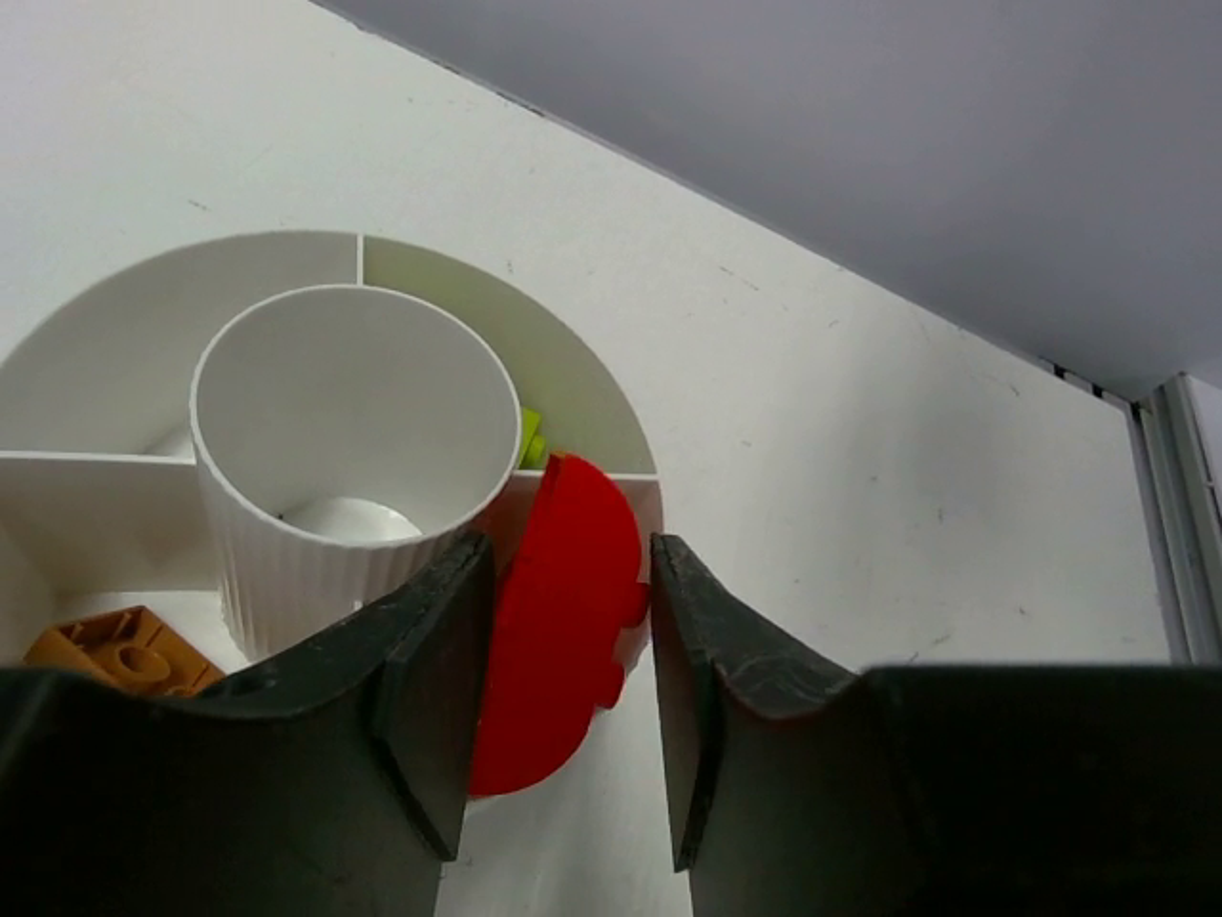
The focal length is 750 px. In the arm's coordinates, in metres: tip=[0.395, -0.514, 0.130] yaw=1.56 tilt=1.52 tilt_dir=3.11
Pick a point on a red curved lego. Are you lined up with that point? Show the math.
Red curved lego: pixel (569, 593)
Spot straight below the gripper: (569, 550)
Error right in the image: about 0.000 m
Error up in the image: about -0.010 m
Image right, in the arm's axes = (cos(yaw), sin(yaw)) = (cos(1.56), sin(1.56)) = (0.011, 1.000)
Image up, in the arm's axes = (-sin(yaw), cos(yaw)) = (-1.000, 0.011)
Move = error right * image right + error up * image up = 0.000 * (0.011, 1.000) + (-0.010) * (-1.000, 0.011) = (0.010, 0.000) m
Target = tip + move = (0.395, -0.514) + (0.010, 0.000) = (0.405, -0.514) m
Length of the move = sqrt(0.010^2 + 0.000^2) = 0.010 m
Lined up (within 0.02 m)? 0.010 < 0.02, so yes
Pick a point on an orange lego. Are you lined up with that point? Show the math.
Orange lego: pixel (128, 648)
Spot straight below the gripper: (569, 550)
Error right in the image: about -0.086 m
Error up in the image: about -0.009 m
Image right, in the arm's axes = (cos(yaw), sin(yaw)) = (cos(1.56), sin(1.56)) = (0.011, 1.000)
Image up, in the arm's axes = (-sin(yaw), cos(yaw)) = (-1.000, 0.011)
Move = error right * image right + error up * image up = -0.086 * (0.011, 1.000) + (-0.009) * (-1.000, 0.011) = (0.008, -0.086) m
Target = tip + move = (0.395, -0.514) + (0.008, -0.086) = (0.403, -0.600) m
Length of the move = sqrt(0.008^2 + (-0.086)^2) = 0.086 m
Lined up (within 0.02 m)? 0.086 >= 0.02, so no
